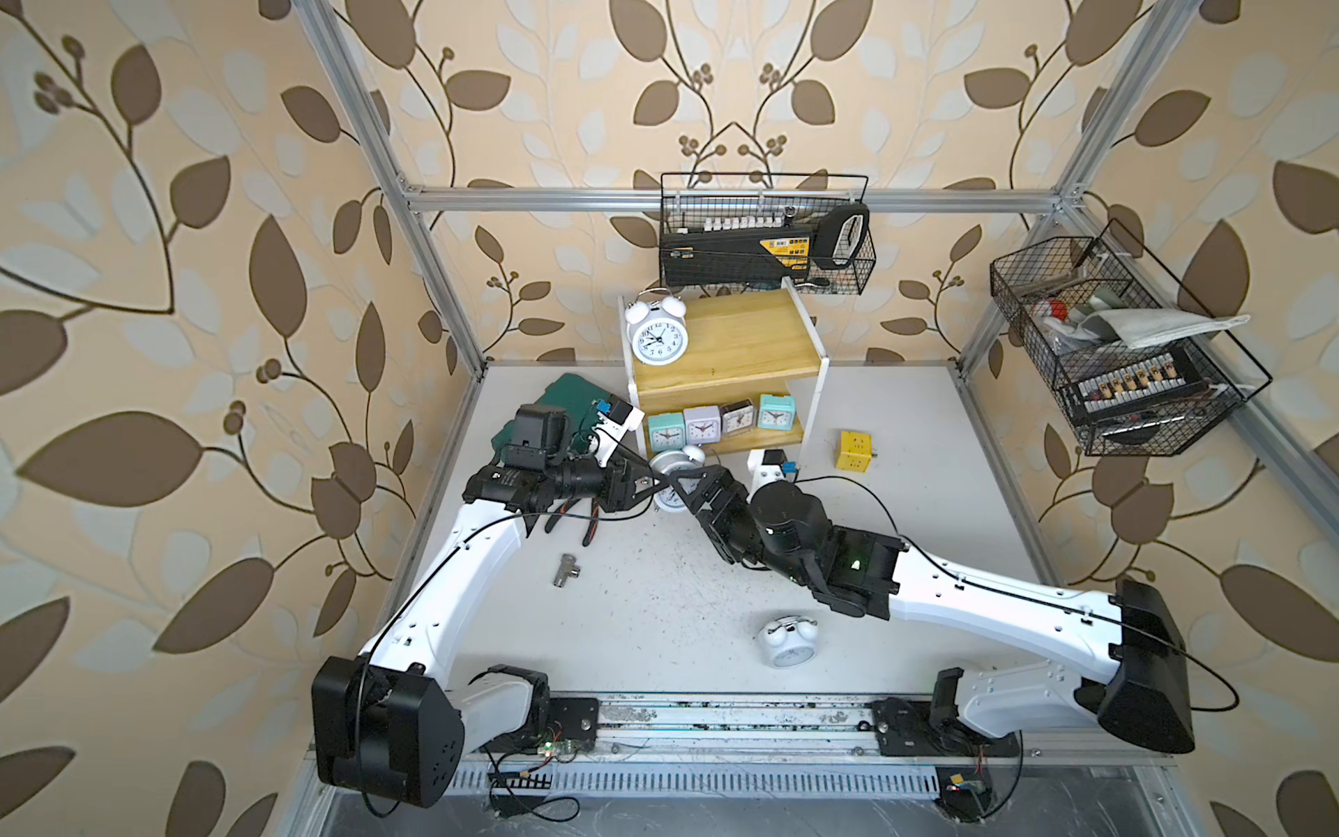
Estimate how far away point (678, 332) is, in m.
0.730
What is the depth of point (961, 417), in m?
1.146
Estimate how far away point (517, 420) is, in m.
0.610
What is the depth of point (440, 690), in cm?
42.3
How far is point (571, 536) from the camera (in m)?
0.951
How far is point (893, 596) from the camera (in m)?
0.498
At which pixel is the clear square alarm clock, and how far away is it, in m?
(736, 418), 0.876 m
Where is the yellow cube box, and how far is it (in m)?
(855, 448), 1.010 m
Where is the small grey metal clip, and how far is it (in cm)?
(568, 567), 89.9 cm
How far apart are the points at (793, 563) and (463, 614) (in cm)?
33.0
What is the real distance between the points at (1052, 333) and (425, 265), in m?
1.111
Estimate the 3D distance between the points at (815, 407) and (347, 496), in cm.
76.4
